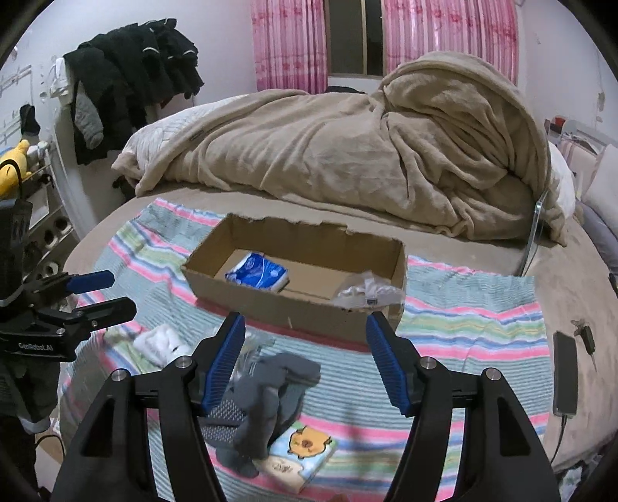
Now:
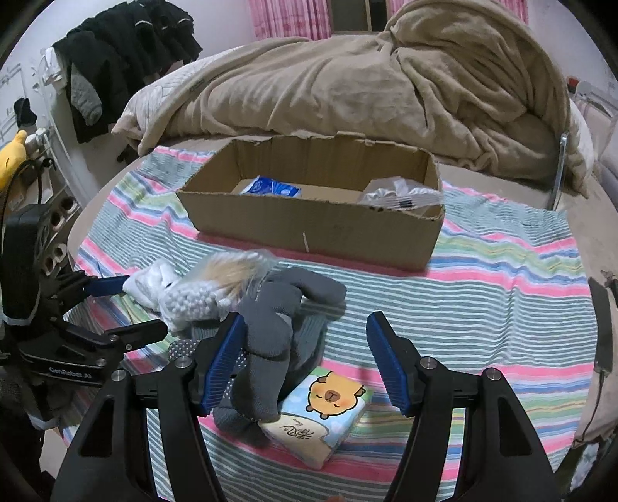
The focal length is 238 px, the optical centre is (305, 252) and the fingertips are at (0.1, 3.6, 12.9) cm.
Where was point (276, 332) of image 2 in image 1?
[267, 400]
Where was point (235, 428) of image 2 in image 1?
[231, 463]
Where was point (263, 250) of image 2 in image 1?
[255, 329]
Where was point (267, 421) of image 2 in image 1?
[258, 458]
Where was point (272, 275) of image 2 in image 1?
[263, 357]
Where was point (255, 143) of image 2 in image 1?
[249, 220]
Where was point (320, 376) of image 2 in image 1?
[298, 428]
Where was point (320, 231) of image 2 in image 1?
[302, 318]
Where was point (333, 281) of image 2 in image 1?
[311, 362]
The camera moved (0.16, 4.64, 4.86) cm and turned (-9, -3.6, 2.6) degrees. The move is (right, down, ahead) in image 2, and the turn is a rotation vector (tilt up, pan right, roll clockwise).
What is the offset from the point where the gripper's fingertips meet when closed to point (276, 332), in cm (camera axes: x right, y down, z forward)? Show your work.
In image 1: (267, 400)
Lens distortion: too large to triangulate
Estimated depth: about 11.9 cm
Right of the camera: about -1.5 cm
Down from the camera: about 4.2 cm
Offset = (right, down, depth) - fingertips = (-1.5, 4.2, 11.9) - (0.1, 3.6, 12.9) = (-1.6, 0.6, -1.0) cm
Would closing now pinch that exact spot? yes
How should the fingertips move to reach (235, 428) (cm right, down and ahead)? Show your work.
In image 1: (231, 463)
Lens distortion: too large to triangulate
Estimated depth: about 12.3 cm
Right of the camera: about -4.7 cm
Down from the camera: about 11.8 cm
Offset = (right, down, depth) - fingertips = (-4.7, 11.8, 12.3) - (0.1, 3.6, 12.9) = (-4.8, 8.2, -0.6) cm
Would closing now pinch that exact spot? no
